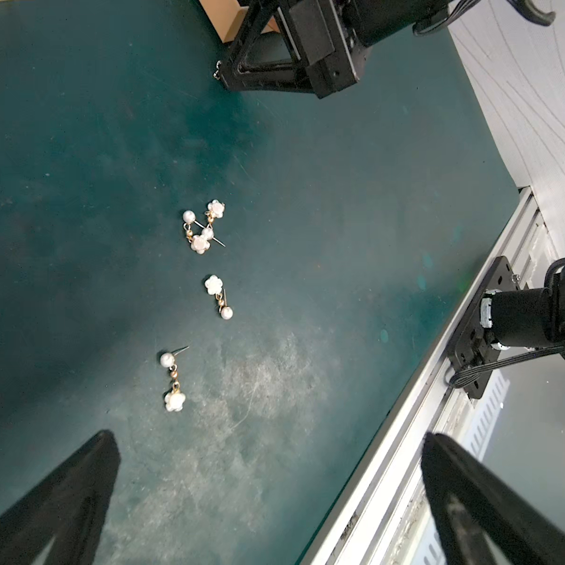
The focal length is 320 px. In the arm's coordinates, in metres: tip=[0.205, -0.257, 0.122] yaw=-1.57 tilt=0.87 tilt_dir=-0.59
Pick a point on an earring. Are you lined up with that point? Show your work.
Earring: pixel (214, 283)
Going straight down, the gripper lands at: (171, 404)
Error right in the picture ~ 0.024 m
Error up in the picture ~ 0.070 m
Picture right, in the arm's axes = (cos(yaw), sin(yaw)) = (cos(-1.57), sin(-1.57)) = (0.001, -1.000)
Picture up, in the arm's axes = (-sin(yaw), cos(yaw)) = (1.000, 0.001)
Move = error right * picture right + error up * picture up = 0.024 * (0.001, -1.000) + 0.070 * (1.000, 0.001) = (0.070, -0.024) m
New position = tip + move = (0.205, -0.257) + (0.070, -0.024) = (0.275, -0.281) m
Length of the move = sqrt(0.070**2 + (-0.024)**2) = 0.074 m
Lined up (within 0.02 m)? 0.074 >= 0.02, so no
